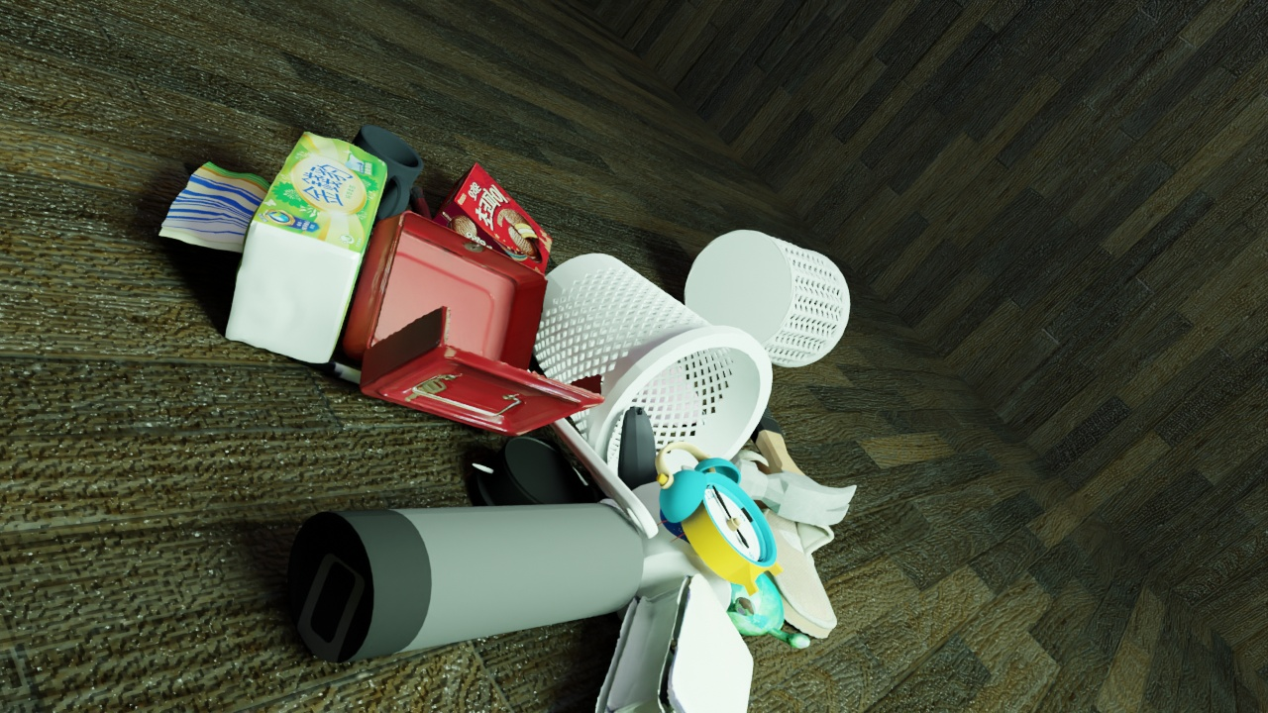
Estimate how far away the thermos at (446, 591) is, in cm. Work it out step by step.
Edges: (289, 587), (643, 571)
Physical span across the view ≈ 22.9 cm
Span in pixels = √((643 - 289)² + (587 - 571)²) = 354 px
Focal length ≈ 910 px
Depth = focal length × physical span / span in pixels = 910 × 22.9 / 354 = 58.9 cm
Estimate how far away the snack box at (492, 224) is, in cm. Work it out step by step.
Edges: (449, 193), (552, 245)
Physical span across the view ≈ 13.5 cm
Span in pixels = √((552 - 449)² + (245 - 193)²) = 115 px
Depth = focal length × physical span / span in pixels = 910 × 13.5 / 115 = 106.8 cm
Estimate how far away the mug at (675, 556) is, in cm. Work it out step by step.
Edges: (651, 483), (651, 596)
Physical span across the view ≈ 9.1 cm
Span in pixels = 596 - 483 = 113 px
Depth = focal length × physical span / span in pixels = 910 × 9.1 / 113 = 73.3 cm
